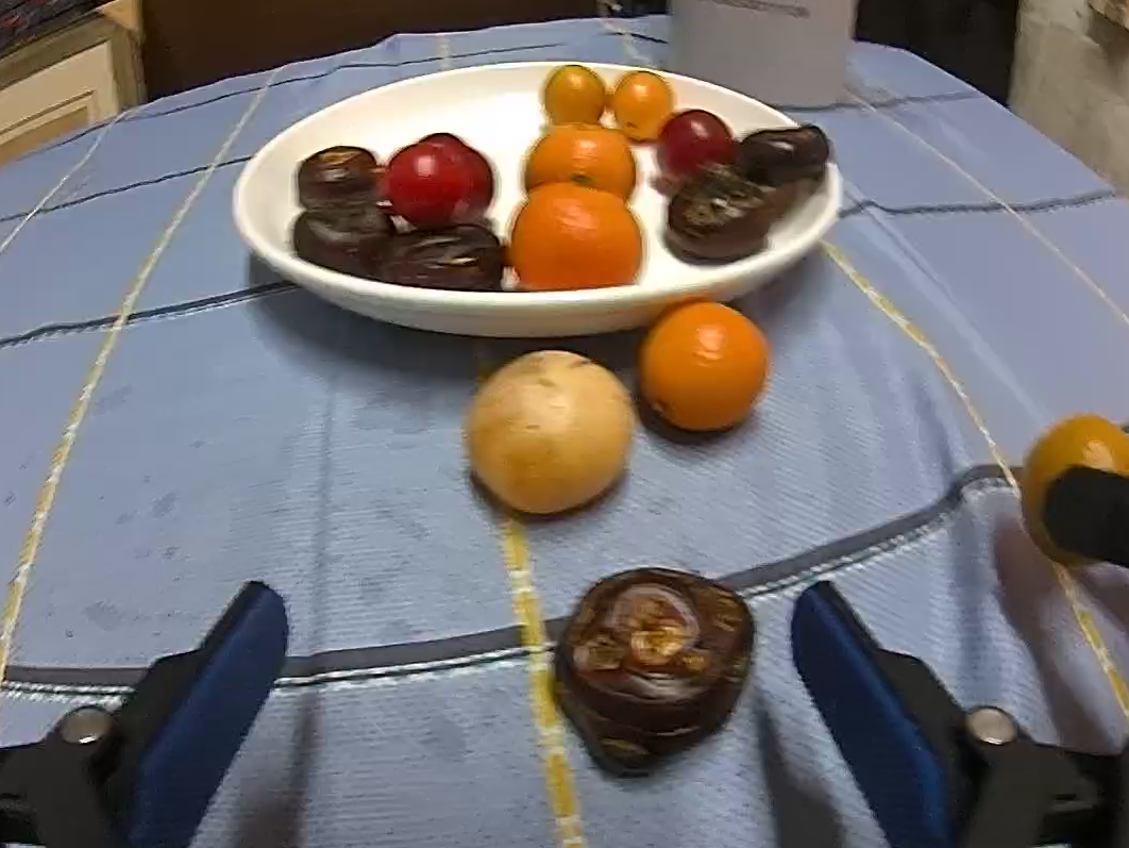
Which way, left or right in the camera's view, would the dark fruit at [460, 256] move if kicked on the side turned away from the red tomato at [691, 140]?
right

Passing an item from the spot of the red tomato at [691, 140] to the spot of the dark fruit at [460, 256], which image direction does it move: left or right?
left

